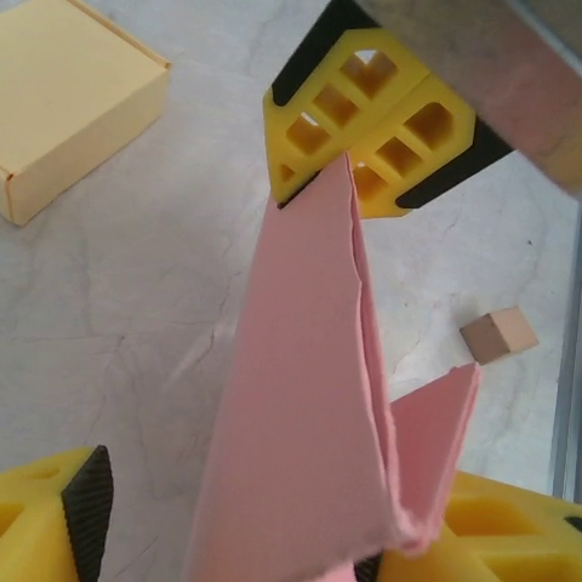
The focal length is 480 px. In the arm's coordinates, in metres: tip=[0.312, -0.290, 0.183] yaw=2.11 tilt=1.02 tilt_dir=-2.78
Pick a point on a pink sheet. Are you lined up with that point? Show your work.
Pink sheet: at (318, 485)
Spot straight below the gripper: (225, 472)
Error right in the image ≈ 0.000 m
Error up in the image ≈ -0.008 m
Image right, in the arm's axes = (cos(yaw), sin(yaw)) = (cos(2.11), sin(2.11)) = (-0.513, 0.858)
Image up, in the arm's axes = (-sin(yaw), cos(yaw)) = (-0.858, -0.513)
Move = error right × image right + error up × image up = 0.000 × (-0.513, 0.858) + (-0.008) × (-0.858, -0.513) = (0.007, 0.004) m
New position = tip + move = (0.312, -0.290) + (0.007, 0.004) = (0.319, -0.286) m
Distance to move = √(0.007² + 0.004²) = 0.008 m
Lined up (within 0.02 m)? 0.008 < 0.02, so yes
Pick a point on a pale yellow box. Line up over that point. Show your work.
Pale yellow box: at (18, 102)
Spot straight below the gripper: (225, 472)
Error right in the image ≈ -0.091 m
Error up in the image ≈ 0.221 m
Image right, in the arm's axes = (cos(yaw), sin(yaw)) = (cos(2.11), sin(2.11)) = (-0.513, 0.858)
Image up, in the arm's axes = (-sin(yaw), cos(yaw)) = (-0.858, -0.513)
Move = error right × image right + error up × image up = -0.091 × (-0.513, 0.858) + 0.221 × (-0.858, -0.513) = (-0.143, -0.191) m
New position = tip + move = (0.312, -0.290) + (-0.143, -0.191) = (0.169, -0.481) m
Distance to move = √((-0.143)² + (-0.191)²) = 0.239 m
Already lined up (within 0.02 m)? 0.239 ≥ 0.02, so no
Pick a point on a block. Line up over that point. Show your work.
Block: at (501, 332)
Spot straight below the gripper: (225, 472)
Error right in the image ≈ 0.235 m
Error up in the image ≈ 0.122 m
Image right, in the arm's axes = (cos(yaw), sin(yaw)) = (cos(2.11), sin(2.11)) = (-0.513, 0.858)
Image up, in the arm's axes = (-sin(yaw), cos(yaw)) = (-0.858, -0.513)
Move = error right × image right + error up × image up = 0.235 × (-0.513, 0.858) + 0.122 × (-0.858, -0.513) = (-0.225, 0.139) m
New position = tip + move = (0.312, -0.290) + (-0.225, 0.139) = (0.087, -0.151) m
Distance to move = √((-0.225)² + 0.139²) = 0.264 m
Already lined up (within 0.02 m)? 0.264 ≥ 0.02, so no
